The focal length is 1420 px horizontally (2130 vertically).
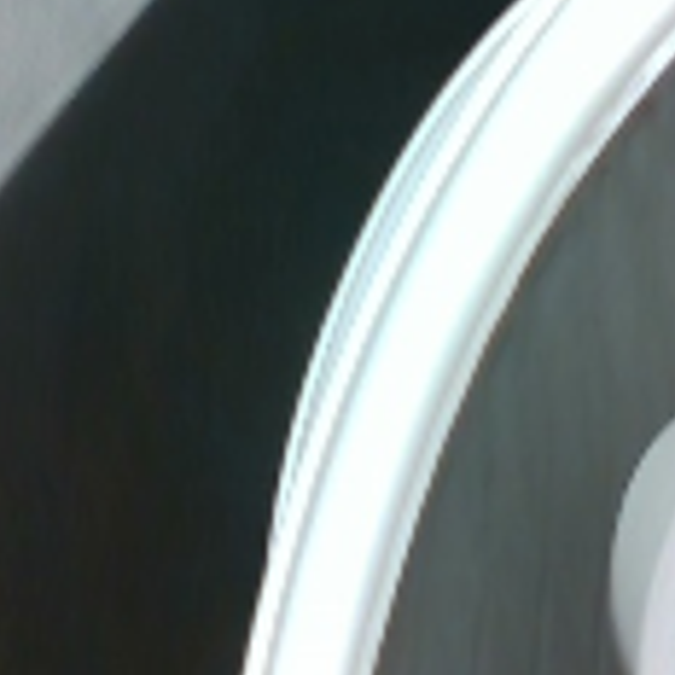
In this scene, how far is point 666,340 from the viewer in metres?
0.228

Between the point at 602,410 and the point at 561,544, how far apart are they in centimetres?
1.6

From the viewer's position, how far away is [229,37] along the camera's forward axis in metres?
0.395

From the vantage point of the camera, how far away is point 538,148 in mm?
219

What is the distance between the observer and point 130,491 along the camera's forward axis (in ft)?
1.305

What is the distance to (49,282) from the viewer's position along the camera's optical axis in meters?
0.395

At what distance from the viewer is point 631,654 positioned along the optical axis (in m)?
0.212

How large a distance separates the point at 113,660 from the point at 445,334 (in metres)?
0.204

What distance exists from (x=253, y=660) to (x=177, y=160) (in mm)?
182

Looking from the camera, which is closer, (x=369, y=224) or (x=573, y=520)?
(x=573, y=520)

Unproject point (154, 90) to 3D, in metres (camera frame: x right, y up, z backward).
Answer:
(-0.051, 0.046, -0.395)

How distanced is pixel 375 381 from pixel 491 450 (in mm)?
21

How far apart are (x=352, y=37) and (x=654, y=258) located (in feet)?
0.598

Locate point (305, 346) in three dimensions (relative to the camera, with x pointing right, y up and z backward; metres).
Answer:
(-0.009, -0.002, -0.399)

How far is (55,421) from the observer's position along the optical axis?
396mm

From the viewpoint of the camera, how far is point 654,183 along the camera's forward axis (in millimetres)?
226

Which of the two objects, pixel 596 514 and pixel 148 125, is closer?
pixel 596 514

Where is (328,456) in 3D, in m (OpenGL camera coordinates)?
(-0.001, -0.012, -0.223)

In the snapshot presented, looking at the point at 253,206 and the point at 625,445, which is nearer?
the point at 625,445

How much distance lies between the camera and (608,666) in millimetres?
231

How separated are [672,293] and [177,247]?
0.641 ft
